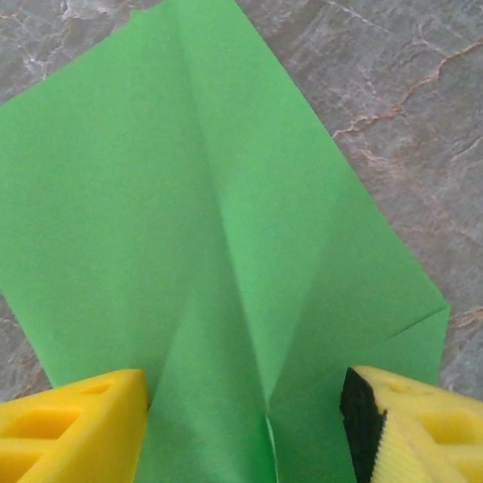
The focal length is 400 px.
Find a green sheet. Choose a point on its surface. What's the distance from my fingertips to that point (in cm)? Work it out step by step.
Where the fingertips would meet: pixel (241, 388), depth ≈ 9.4 cm
Green sheet: pixel (171, 221), depth ≈ 10.1 cm
Forward = object depth - fingertip depth = 10.1 - 9.4 = 0.7 cm
Right of the fingertips ≈ -1.8 cm
Down from the fingertips ≈ -4.0 cm
Distance = sqrt(forward^2 + right^2 + down^2) = sqrt(0.7^2 + (-1.8)^2 + (-4.0)^2) = 4.4 cm
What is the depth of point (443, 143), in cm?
9.7
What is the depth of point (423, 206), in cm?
9.6
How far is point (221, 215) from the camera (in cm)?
10.0
